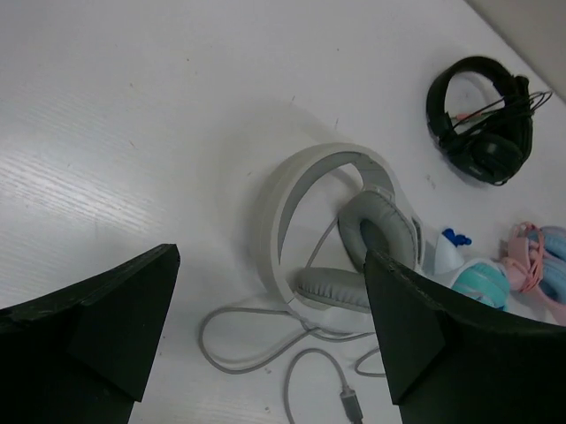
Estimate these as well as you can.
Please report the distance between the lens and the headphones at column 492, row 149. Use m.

0.466

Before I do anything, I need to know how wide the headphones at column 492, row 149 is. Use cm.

16.6

